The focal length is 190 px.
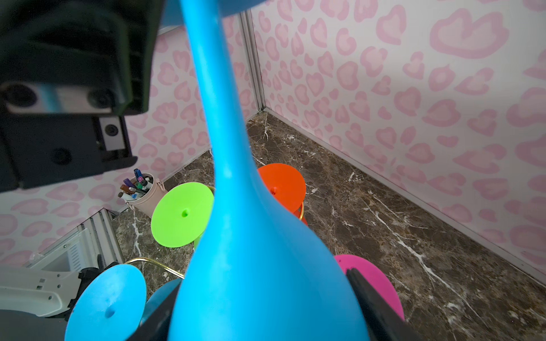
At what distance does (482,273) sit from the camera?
43.1 centimetres

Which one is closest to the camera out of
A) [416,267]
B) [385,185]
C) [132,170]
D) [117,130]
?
[117,130]

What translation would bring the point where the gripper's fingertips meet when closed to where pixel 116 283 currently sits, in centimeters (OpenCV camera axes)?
(-15.4, 5.5, 9.6)

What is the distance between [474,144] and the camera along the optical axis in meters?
0.394

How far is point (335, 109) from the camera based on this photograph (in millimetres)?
614

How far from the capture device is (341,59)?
50.6 centimetres

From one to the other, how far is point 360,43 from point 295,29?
8.07 inches

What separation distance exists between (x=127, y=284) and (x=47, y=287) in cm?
31.2

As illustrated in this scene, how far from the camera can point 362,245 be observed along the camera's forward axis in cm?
49.7

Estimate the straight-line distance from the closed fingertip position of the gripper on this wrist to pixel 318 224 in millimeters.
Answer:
479

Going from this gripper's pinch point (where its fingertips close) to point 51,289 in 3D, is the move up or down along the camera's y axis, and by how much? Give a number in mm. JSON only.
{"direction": "down", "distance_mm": 149}

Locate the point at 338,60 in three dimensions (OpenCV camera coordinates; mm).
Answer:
(181, -280, 511)

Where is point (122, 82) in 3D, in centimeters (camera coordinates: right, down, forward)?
(-5.5, -3.1, 7.1)

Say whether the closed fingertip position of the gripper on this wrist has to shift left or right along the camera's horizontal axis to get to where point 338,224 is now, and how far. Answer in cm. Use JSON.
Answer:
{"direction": "right", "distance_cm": 19.0}

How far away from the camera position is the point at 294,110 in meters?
0.770

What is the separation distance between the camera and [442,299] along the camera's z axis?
0.414m

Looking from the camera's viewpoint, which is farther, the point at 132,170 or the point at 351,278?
the point at 132,170

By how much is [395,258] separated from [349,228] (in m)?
0.120

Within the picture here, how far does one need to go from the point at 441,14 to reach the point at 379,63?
0.123 m

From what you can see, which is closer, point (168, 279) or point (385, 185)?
point (168, 279)

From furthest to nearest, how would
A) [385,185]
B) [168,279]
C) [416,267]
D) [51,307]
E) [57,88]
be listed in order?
[385,185] → [168,279] → [416,267] → [51,307] → [57,88]

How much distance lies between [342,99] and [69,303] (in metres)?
0.772

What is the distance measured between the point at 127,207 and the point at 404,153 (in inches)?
36.88

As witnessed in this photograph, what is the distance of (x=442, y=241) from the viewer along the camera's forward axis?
0.478 metres

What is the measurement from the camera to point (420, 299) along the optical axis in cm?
41.9

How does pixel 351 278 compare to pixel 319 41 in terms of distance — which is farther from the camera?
pixel 319 41

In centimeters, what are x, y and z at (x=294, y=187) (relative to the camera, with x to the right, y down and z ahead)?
(2.7, 1.8, 22.2)
